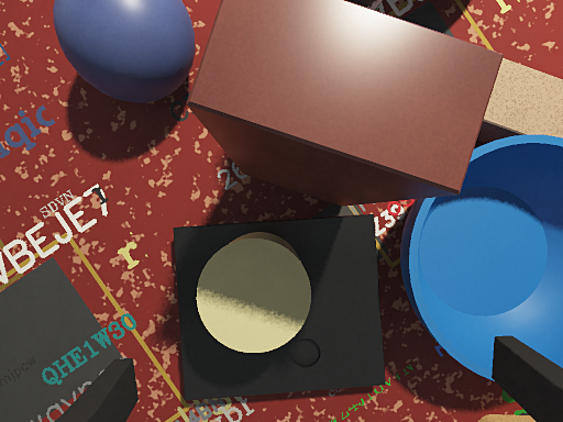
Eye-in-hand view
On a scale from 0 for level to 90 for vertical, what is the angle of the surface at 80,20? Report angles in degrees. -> About 23 deg
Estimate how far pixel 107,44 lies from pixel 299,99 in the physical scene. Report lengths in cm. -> About 11.7cm
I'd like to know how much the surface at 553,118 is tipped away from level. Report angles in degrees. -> About 0 deg
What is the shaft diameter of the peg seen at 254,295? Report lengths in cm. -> About 5.1cm
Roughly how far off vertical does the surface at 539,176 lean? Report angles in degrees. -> About 34 deg
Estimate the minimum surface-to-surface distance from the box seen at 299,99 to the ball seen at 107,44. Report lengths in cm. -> About 4.3cm
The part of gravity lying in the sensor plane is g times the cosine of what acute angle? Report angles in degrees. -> About 89 deg
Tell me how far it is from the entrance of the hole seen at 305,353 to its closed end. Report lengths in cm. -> About 0.3cm
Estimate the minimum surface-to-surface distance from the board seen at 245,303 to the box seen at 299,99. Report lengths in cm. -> About 0.6cm
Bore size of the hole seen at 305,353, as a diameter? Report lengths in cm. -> About 1.7cm
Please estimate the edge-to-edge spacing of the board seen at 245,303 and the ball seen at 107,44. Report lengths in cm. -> About 7.2cm
